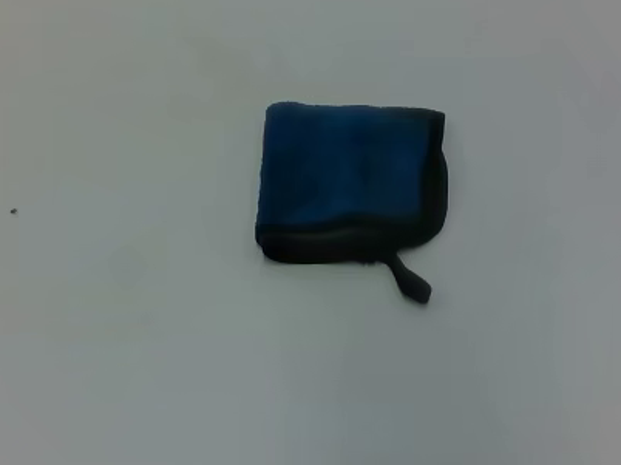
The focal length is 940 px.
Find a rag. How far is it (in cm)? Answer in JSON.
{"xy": [352, 181], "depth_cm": 56.7}
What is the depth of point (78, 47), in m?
0.663
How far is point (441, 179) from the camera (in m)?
0.574
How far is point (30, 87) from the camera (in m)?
0.645
